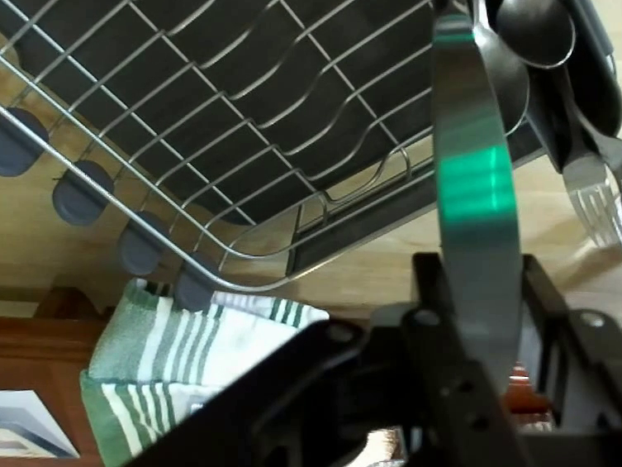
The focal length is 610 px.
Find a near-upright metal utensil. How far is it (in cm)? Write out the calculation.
Pixel: (472, 158)
Edges: (434, 164), (509, 158)
Size in the image = sqrt((509 - 434)**2 + (164 - 158)**2) = 75 px
Real size ~ 1.9 cm
Distance = focal length * real size / size in the image = 610 * 1.9 / 75 = 15.5 cm
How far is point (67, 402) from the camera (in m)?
0.60
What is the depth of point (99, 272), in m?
0.70
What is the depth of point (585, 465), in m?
0.09
